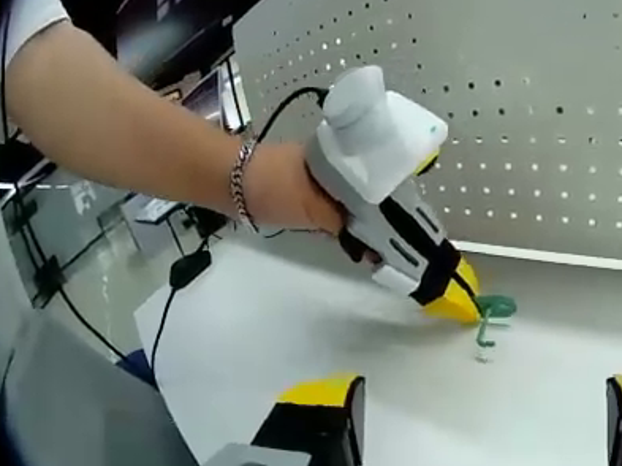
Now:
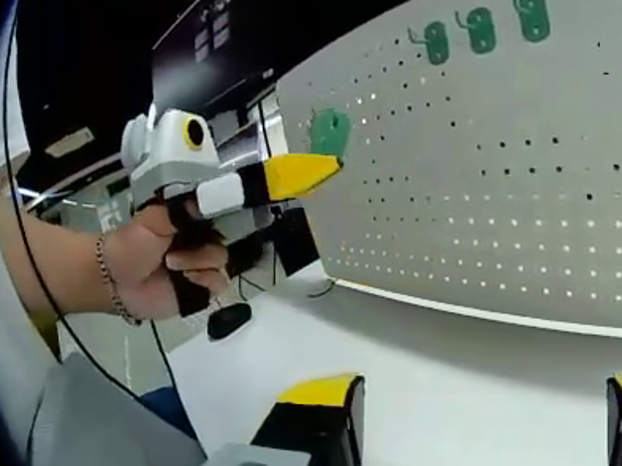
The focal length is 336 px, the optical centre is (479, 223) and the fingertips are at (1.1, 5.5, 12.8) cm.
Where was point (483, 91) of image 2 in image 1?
[429, 14]
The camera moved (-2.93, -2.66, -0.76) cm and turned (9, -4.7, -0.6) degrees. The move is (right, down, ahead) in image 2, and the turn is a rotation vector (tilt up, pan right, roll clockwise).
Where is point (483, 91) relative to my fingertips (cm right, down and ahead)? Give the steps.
Same point in image 1: (429, 14)
Lens distortion: too large to triangulate
Depth: about 29.5 cm
Right of the camera: about 0.4 cm
Down from the camera: about -12.3 cm
Offset = (right, down, depth) - fingertips = (0.4, -12.3, 29.5) - (1.1, 5.5, 12.8) = (-0.7, -17.8, 16.7) cm
Between the fingers? no
